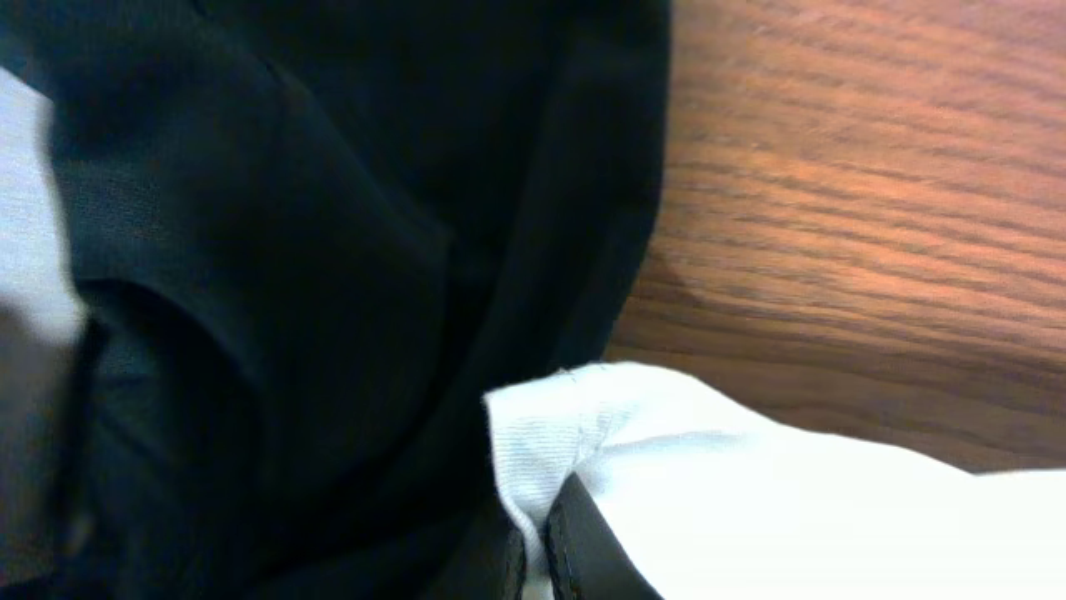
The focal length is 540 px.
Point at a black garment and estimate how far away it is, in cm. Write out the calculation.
Location: (357, 172)
Opposite edges: (85, 300), (622, 300)
Size in the image = 622 - 85 = 537 px
Real size ≈ 9.5 cm
Depth = focal length · real size / size in the image = 540 · 9.5 / 537 = 9.6 cm
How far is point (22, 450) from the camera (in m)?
0.090
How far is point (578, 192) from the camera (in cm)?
10.6
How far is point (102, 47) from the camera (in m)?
0.087
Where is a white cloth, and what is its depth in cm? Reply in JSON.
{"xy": [760, 509], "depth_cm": 12.7}
